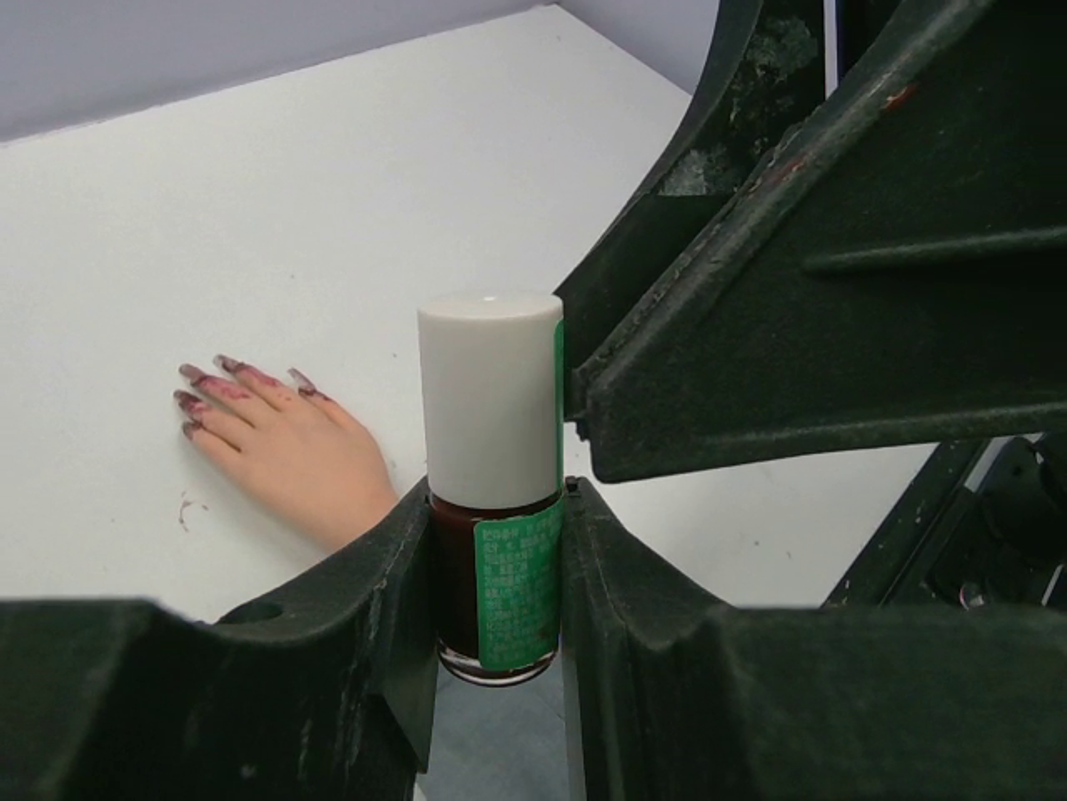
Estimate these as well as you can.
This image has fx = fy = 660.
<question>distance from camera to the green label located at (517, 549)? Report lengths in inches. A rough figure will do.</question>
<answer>4 in</answer>
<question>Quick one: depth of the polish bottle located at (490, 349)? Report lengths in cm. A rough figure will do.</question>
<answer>10 cm</answer>
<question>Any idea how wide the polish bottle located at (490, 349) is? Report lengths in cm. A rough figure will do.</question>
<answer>2 cm</answer>
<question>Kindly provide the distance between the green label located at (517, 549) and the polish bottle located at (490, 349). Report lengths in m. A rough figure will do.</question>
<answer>0.03 m</answer>
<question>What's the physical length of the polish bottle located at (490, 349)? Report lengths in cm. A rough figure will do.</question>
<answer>7 cm</answer>
